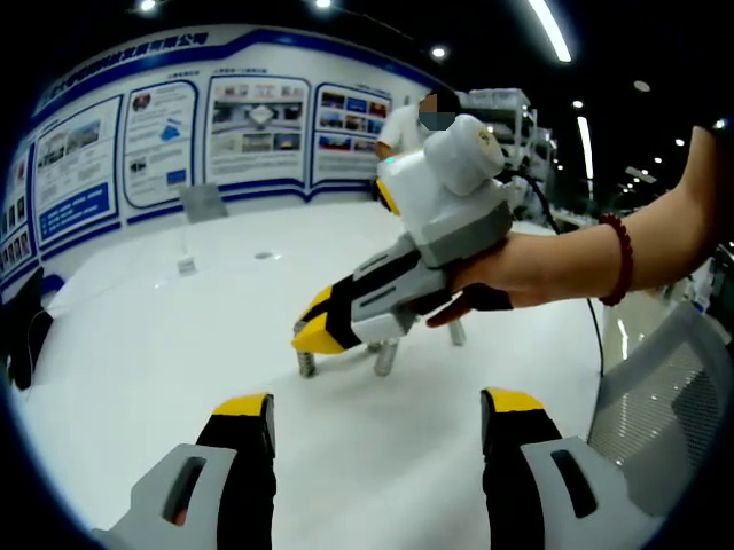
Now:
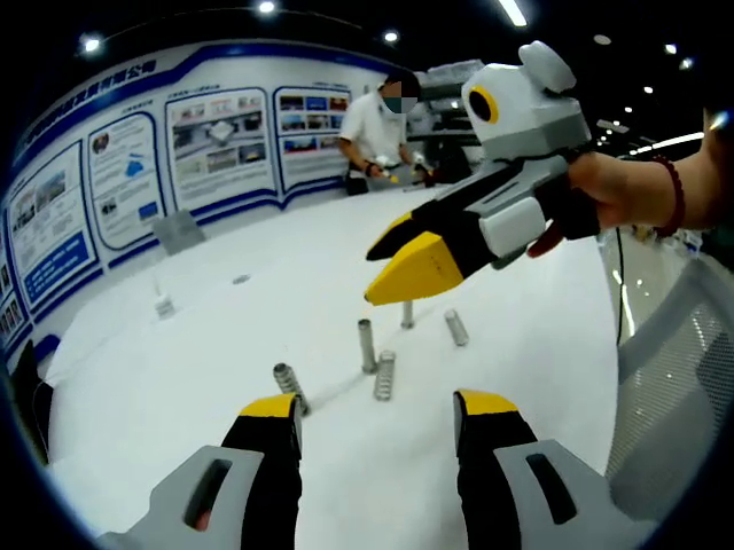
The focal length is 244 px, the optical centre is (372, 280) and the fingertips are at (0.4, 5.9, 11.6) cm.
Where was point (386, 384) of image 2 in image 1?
[387, 363]
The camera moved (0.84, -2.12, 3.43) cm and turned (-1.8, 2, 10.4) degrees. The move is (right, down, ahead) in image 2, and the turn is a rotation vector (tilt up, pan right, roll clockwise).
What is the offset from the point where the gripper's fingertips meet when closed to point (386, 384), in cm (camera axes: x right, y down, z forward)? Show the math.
In image 1: (387, 363)
Lens distortion: too large to triangulate
Depth ≈ 20.3 cm
Right of the camera ≈ 1.3 cm
Down from the camera ≈ 9.2 cm
Offset = (right, down, depth) − fingertips = (1.3, 9.2, 20.3) − (0.4, 5.9, 11.6) = (0.9, 3.3, 8.7) cm
Between the fingers? no
